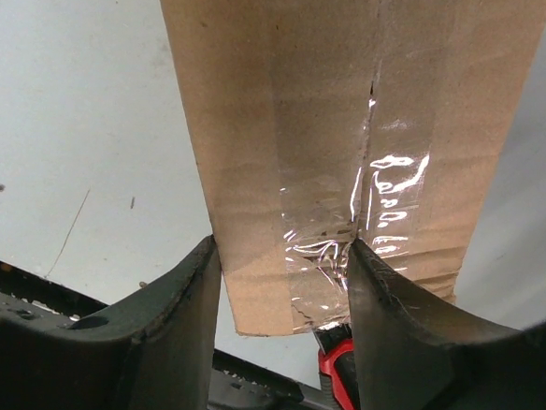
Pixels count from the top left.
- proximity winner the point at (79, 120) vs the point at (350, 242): The point at (350, 242)
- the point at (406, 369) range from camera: 0.070 metres
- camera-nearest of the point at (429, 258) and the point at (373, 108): The point at (373, 108)
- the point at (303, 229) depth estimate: 0.138 metres
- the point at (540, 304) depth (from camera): 0.559 metres
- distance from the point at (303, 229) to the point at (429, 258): 0.057 metres
